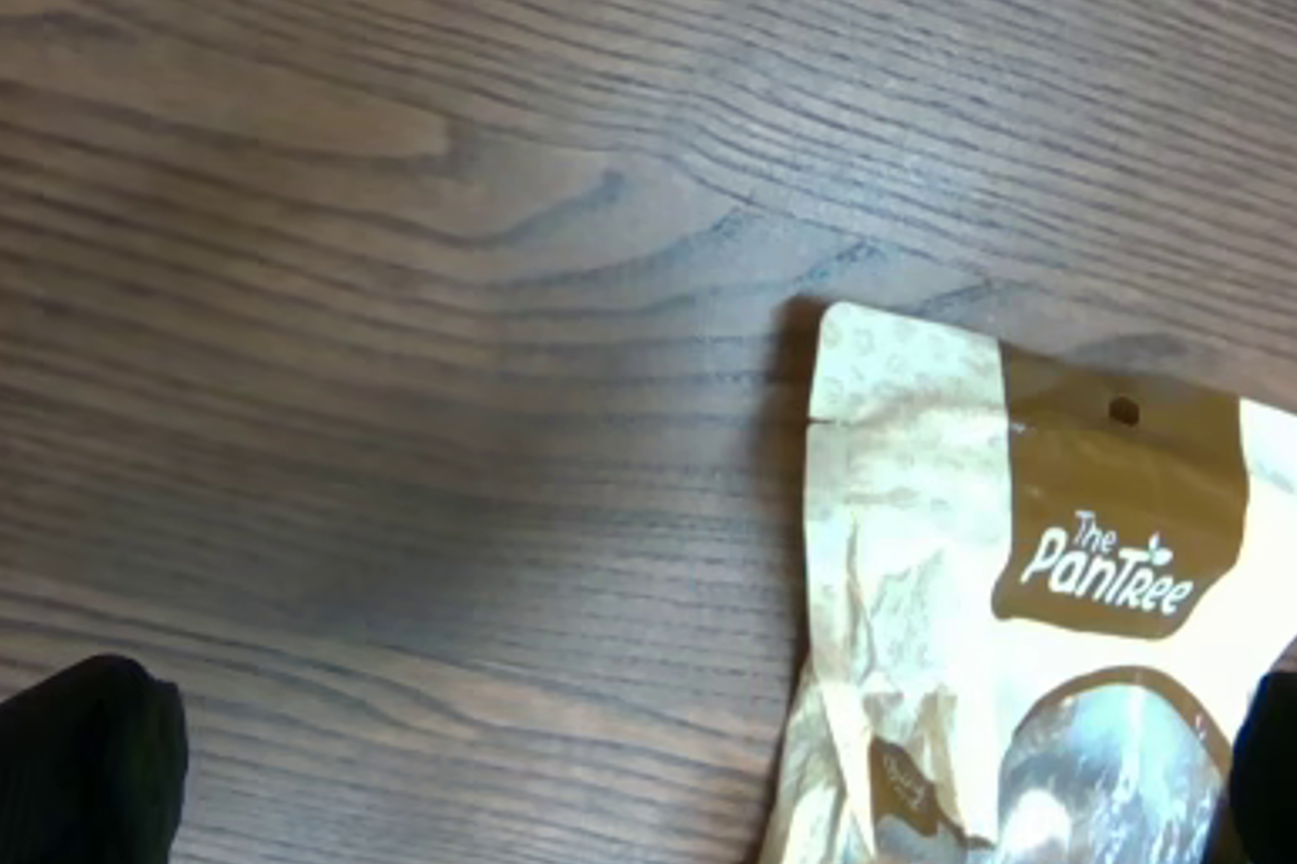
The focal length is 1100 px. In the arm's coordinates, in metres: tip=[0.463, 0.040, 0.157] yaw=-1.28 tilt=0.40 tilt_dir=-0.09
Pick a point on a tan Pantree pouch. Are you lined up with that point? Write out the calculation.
Tan Pantree pouch: pixel (1080, 519)
Spot straight below the gripper: (582, 423)
Offset right in the image ≈ 0.105 m
Offset up in the image ≈ -0.017 m
Image right, in the arm's axes = (cos(yaw), sin(yaw)) = (cos(-1.28), sin(-1.28)) = (0.287, -0.958)
Image up, in the arm's axes = (-sin(yaw), cos(yaw)) = (0.958, 0.287)
Move = offset right × image right + offset up × image up = 0.105 × (0.287, -0.958) + (-0.017) × (0.958, 0.287) = (0.014, -0.105) m
New position = tip + move = (0.463, 0.040) + (0.014, -0.105) = (0.477, -0.065) m
Distance to move = √(0.014² + (-0.105)²) = 0.106 m
Lined up (within 0.02 m)? 0.106 ≥ 0.02, so no
